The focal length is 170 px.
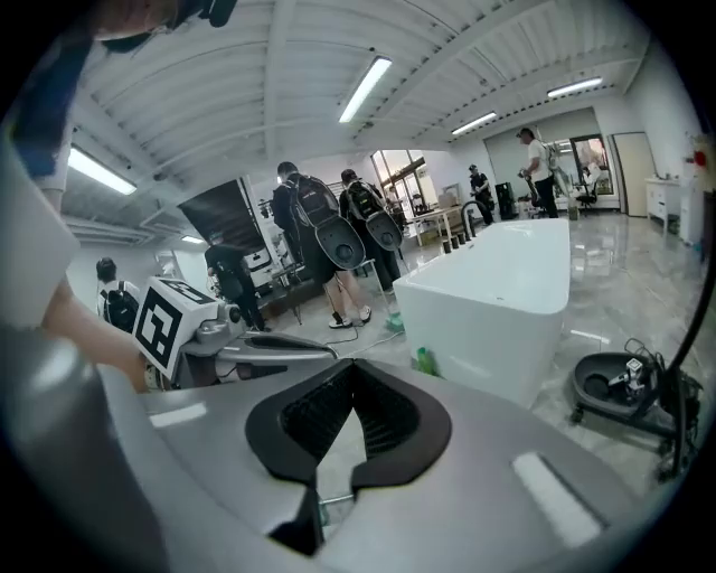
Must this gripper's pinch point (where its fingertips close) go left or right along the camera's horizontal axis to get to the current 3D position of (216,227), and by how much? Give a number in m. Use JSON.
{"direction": "left", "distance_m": 2.953}

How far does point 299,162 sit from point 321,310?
2746 millimetres

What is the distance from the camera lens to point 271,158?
7.745 feet

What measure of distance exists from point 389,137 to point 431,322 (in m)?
4.40

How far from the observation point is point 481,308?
474 mm

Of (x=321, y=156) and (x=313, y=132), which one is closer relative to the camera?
(x=313, y=132)

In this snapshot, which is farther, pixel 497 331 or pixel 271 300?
pixel 271 300

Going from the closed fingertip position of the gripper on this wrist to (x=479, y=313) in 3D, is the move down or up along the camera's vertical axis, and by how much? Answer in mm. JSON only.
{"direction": "down", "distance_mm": 47}

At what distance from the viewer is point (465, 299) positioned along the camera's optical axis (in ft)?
1.70

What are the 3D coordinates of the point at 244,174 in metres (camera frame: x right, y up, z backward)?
(-1.935, 1.886, -2.270)

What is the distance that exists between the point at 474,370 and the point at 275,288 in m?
3.44

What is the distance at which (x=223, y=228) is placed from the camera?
294.0 cm

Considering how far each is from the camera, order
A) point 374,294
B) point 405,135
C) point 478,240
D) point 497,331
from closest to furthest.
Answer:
1. point 497,331
2. point 478,240
3. point 374,294
4. point 405,135

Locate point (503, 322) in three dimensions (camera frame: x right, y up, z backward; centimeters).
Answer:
(45.0, -12.0, -41.6)

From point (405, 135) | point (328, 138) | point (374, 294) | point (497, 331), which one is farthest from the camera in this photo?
point (405, 135)

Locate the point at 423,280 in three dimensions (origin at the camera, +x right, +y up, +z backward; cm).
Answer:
(33.5, 1.9, -82.3)

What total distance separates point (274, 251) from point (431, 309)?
10.736 ft

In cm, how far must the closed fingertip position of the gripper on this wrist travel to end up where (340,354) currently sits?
131.2

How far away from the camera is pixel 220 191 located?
2452 mm

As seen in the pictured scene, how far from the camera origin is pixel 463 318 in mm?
555

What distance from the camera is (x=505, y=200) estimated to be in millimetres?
3417

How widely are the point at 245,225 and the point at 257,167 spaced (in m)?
1.30

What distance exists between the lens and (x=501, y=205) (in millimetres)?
3548

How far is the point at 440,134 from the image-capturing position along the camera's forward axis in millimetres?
3431

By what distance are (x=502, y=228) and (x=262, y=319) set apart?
3439mm

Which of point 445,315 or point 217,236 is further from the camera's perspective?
point 217,236

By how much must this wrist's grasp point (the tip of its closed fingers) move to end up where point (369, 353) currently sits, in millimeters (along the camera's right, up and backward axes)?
(99, -466, -1103)
